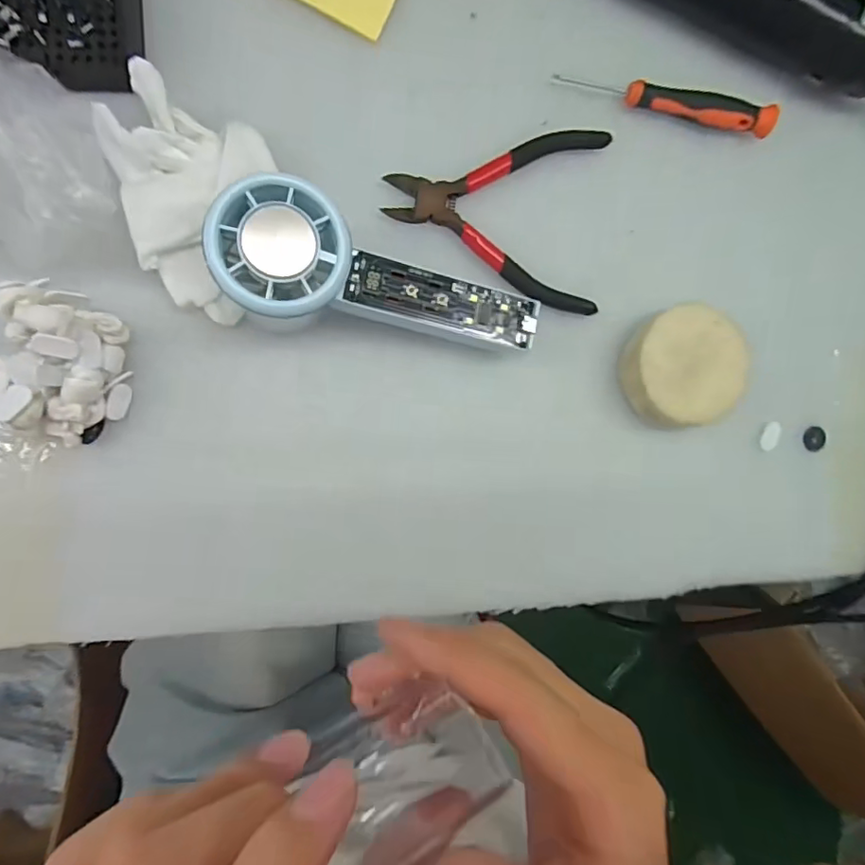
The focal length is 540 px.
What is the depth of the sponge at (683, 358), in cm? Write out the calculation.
Edge pixels: (617, 365), (750, 365)
Actual size parallel to the image plane ≈ 7.2 cm
Size in the image = 750 - 617 = 133 px
Distance from the camera = focal length · actual size / size in the image = 540 · 7.2 / 133 = 29.2 cm
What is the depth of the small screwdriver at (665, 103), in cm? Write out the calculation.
Edge pixels: (551, 78), (776, 123)
Actual size parallel to the image plane ≈ 12.5 cm
Size in the image = √((776 - 551)² + (123 - 78)²) = 229 px
Distance from the camera = focal length · actual size / size in the image = 540 · 12.5 / 229 = 29.5 cm
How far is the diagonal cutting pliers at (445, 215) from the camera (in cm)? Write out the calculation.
Edge pixels: (383, 177), (597, 311)
Actual size parallel to the image plane ≈ 13.4 cm
Size in the image = √((597 - 383)² + (311 - 177)²) = 252 px
Distance from the camera = focal length · actual size / size in the image = 540 · 13.4 / 252 = 28.7 cm
